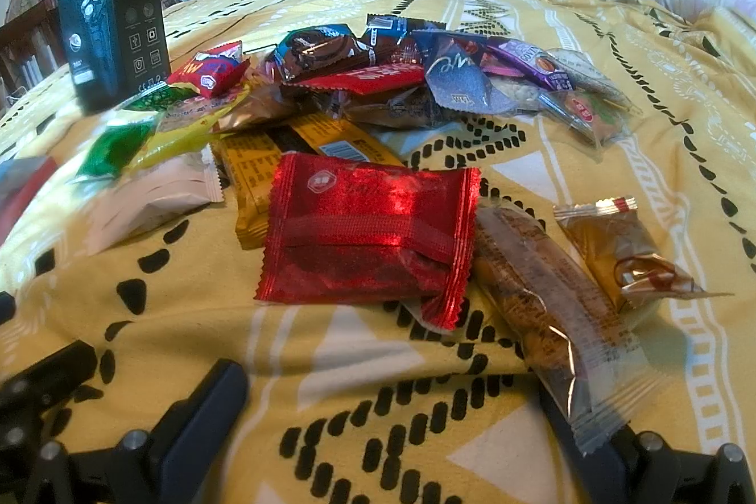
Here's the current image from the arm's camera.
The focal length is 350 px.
(1) Looking at the gripper camera image, is the crinkled red foil packet narrower than 10 cm? (Y/N)
Solution: Y
(2) Which way across the photo must the small gold-brown sachet be dragged so that it reaches the crinkled red foil packet? Answer right or left.
Solution: Left
